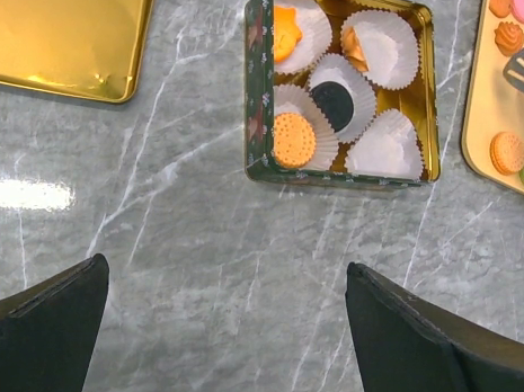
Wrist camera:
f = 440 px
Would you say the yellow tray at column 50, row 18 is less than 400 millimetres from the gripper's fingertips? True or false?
true
